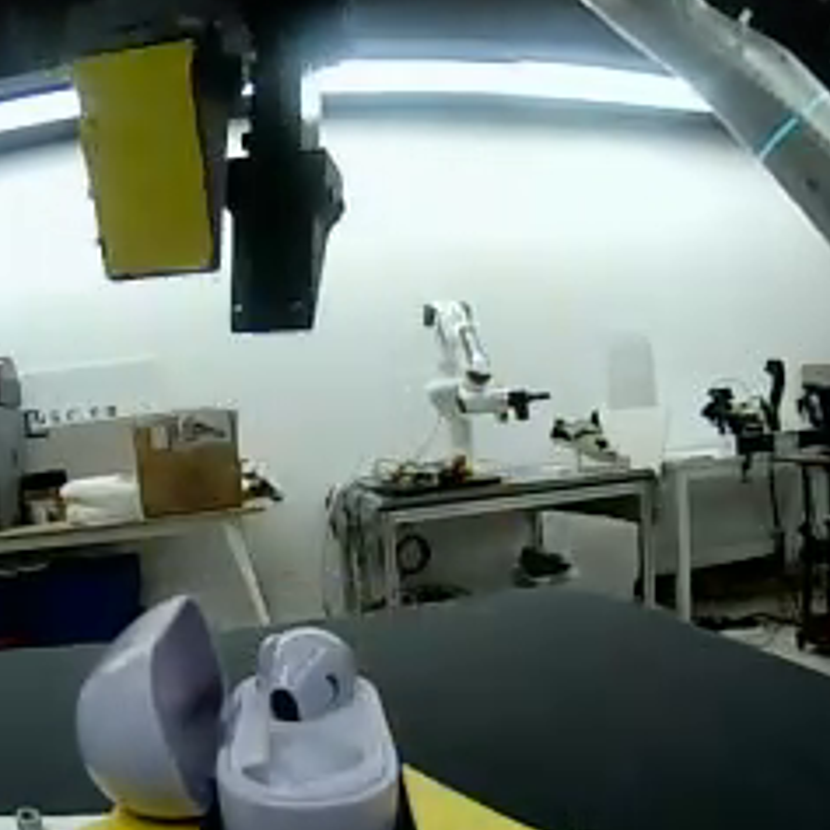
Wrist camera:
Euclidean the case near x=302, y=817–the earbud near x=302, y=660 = 2.7 cm
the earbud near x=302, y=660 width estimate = 1.4 cm
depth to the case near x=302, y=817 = 8.6 cm
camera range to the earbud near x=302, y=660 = 10.8 cm
